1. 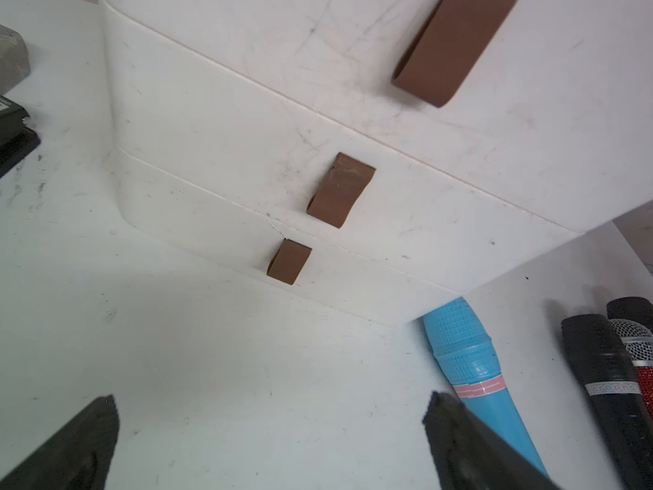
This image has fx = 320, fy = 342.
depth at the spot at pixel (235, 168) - 16.3 centimeters
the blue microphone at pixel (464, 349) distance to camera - 27.2 centimeters
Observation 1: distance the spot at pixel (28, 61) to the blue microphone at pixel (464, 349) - 42.8 centimeters
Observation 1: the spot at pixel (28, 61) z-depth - 23.2 centimeters
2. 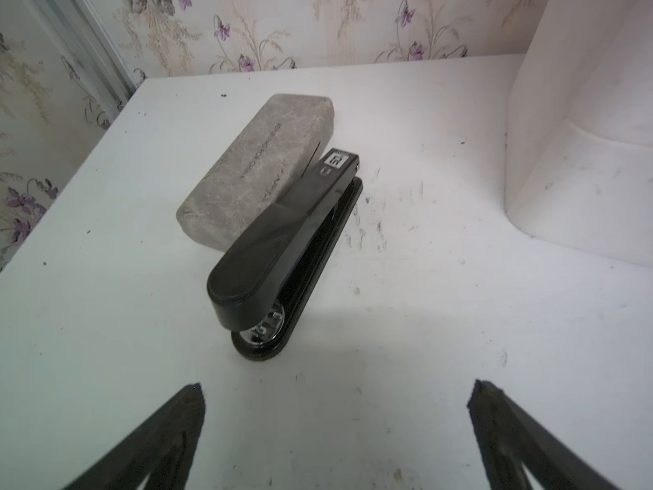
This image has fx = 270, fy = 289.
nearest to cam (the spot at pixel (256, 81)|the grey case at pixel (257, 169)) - The grey case at pixel (257, 169)
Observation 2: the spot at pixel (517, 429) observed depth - 7.0 centimeters
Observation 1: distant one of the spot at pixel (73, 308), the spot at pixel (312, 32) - The spot at pixel (73, 308)
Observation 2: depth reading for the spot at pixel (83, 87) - 36.6 centimeters
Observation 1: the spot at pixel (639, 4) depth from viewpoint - 11.1 centimeters
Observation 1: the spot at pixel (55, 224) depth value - 20.1 centimeters
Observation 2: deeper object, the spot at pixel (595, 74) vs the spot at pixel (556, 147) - The spot at pixel (556, 147)
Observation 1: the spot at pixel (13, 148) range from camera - 20.0 centimeters
